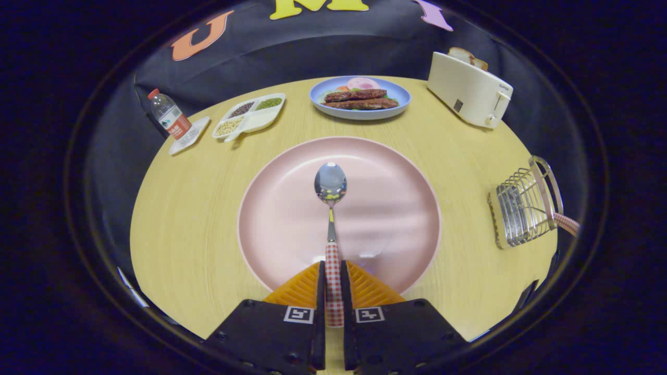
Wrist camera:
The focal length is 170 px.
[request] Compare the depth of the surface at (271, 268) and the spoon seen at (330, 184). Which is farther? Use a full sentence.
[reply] Between the spoon seen at (330, 184) and the surface at (271, 268), the one that lies farther from the camera is the spoon seen at (330, 184).
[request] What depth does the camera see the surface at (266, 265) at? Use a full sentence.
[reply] Looking through the camera, the surface at (266, 265) is about 5.1 in away.
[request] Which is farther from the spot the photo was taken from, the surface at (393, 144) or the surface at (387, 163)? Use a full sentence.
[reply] Of the surface at (393, 144) and the surface at (387, 163), the camera is farther from the surface at (393, 144).
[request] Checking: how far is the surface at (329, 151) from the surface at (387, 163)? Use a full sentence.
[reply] The direct distance between the surface at (329, 151) and the surface at (387, 163) works out to 2.8 in.
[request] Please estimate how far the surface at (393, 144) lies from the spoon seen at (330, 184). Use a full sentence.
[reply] The distance separating the surface at (393, 144) and the spoon seen at (330, 184) is roughly 4.9 in.
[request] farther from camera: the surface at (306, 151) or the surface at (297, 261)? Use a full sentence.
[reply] Comparing how far the surface at (306, 151) and the surface at (297, 261) are from the camera, the farther is the surface at (306, 151).
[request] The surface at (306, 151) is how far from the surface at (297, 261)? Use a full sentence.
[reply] The segment joining the surface at (297, 261) and the surface at (306, 151) has a length of 5.5 in.
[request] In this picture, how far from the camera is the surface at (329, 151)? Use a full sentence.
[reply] The distance between the lens and the surface at (329, 151) is 7.9 in.
